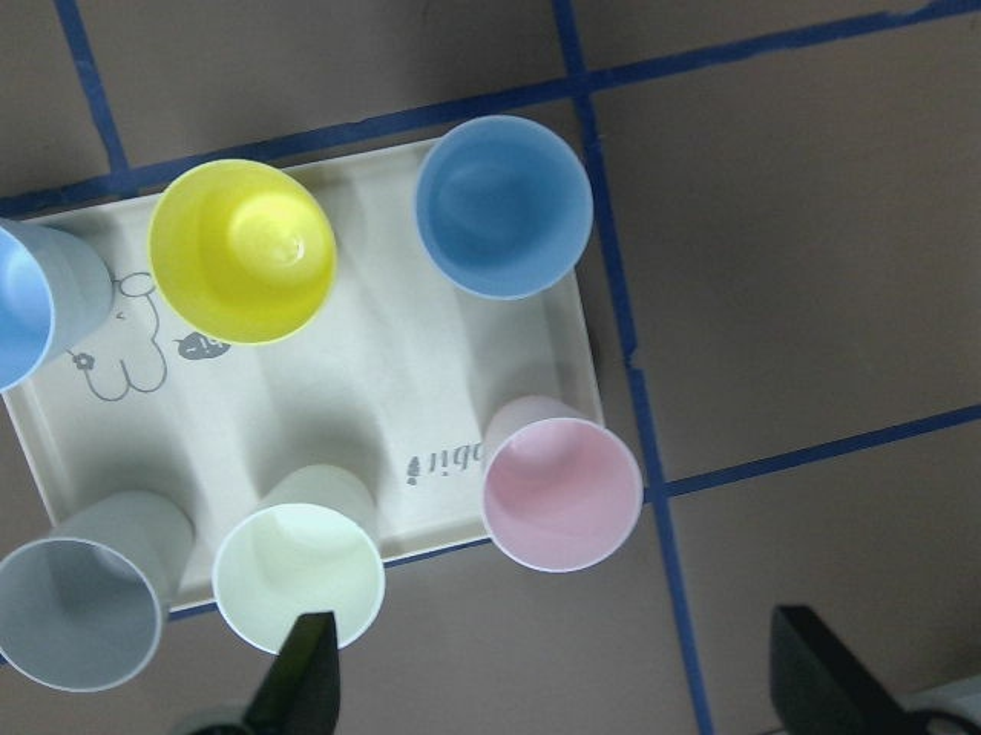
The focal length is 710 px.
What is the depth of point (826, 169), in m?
0.397
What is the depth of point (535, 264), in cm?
33.3
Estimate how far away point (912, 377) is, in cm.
43.0
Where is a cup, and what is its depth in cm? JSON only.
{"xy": [501, 187], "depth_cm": 36.4}
